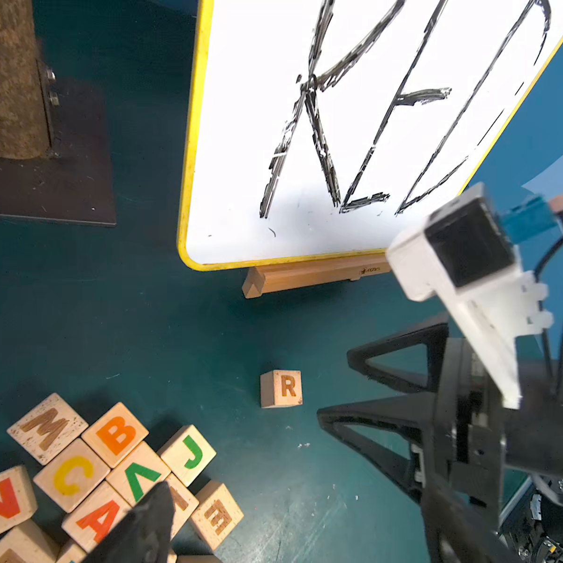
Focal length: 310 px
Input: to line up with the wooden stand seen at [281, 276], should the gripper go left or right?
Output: left
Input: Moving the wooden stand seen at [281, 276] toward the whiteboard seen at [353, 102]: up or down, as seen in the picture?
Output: up
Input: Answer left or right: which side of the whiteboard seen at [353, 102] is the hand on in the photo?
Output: left
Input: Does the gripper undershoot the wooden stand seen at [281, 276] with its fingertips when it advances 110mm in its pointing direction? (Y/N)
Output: Y
